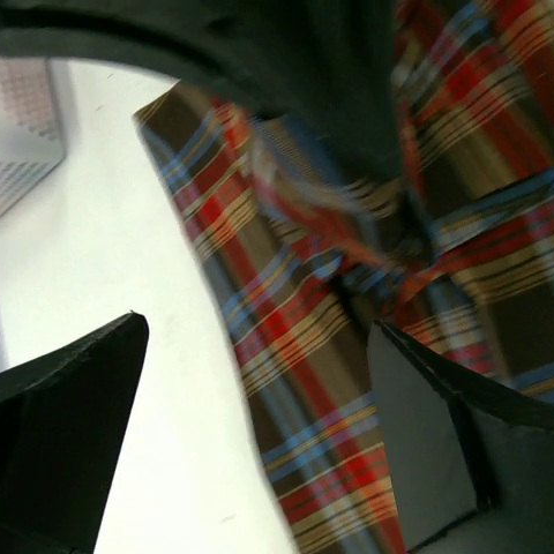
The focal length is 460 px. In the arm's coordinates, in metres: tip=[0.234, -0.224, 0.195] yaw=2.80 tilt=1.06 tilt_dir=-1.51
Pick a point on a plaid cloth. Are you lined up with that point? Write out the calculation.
Plaid cloth: pixel (500, 251)
Going straight down, the gripper lands at: (420, 320)
Error right in the picture ≈ 0.049 m
Error up in the picture ≈ 0.042 m
Picture right, in the arm's axes = (cos(yaw), sin(yaw)) = (cos(2.80), sin(2.80)) = (-0.942, 0.335)
Picture up, in the arm's axes = (-sin(yaw), cos(yaw)) = (-0.335, -0.942)
Move = error right * picture right + error up * picture up = 0.049 * (-0.942, 0.335) + 0.042 * (-0.335, -0.942) = (-0.060, -0.023) m
Goal = tip + move = (0.234, -0.224) + (-0.060, -0.023) = (0.174, -0.247) m
Length of the move = sqrt((-0.060)^2 + (-0.023)^2) = 0.064 m
Lined up (within 0.02 m)? 0.064 >= 0.02, so no
